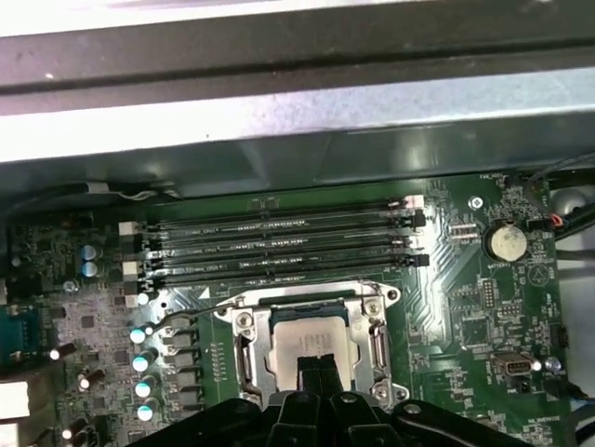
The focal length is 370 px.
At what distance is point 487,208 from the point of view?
20.6 centimetres

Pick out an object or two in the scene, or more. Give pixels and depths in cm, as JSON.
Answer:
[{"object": "cpu cover", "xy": [371, 338], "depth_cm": 19.9}]

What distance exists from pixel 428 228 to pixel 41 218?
0.703 feet

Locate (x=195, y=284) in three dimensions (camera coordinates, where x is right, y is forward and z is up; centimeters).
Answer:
(-5.5, 20.2, -3.1)

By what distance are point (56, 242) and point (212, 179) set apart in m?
0.11

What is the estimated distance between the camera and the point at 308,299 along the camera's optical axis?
20.1cm

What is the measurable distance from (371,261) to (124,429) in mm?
165

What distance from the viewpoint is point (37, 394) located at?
18.0cm

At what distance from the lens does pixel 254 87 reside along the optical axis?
0.06 metres

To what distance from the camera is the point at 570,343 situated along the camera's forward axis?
0.22m

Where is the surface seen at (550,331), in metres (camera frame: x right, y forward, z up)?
(0.144, 0.206, -0.058)

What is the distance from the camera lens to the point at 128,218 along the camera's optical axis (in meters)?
0.20

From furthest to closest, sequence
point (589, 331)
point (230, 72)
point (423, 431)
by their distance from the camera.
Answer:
1. point (589, 331)
2. point (423, 431)
3. point (230, 72)

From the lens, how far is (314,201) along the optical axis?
0.20 m

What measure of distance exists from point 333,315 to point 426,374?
0.06m

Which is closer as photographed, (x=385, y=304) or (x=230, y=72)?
(x=230, y=72)

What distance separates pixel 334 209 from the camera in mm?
203

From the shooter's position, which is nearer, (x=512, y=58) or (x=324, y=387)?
(x=512, y=58)
